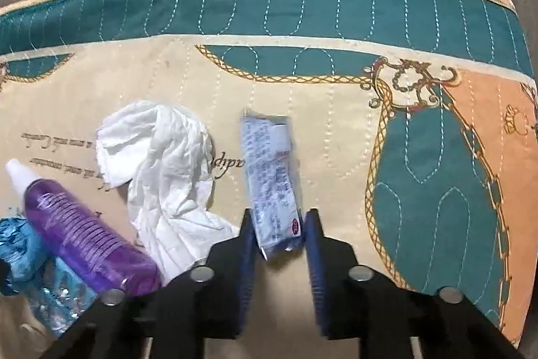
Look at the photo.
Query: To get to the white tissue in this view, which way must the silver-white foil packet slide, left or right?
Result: left
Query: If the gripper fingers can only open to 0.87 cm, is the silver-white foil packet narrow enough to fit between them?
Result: no
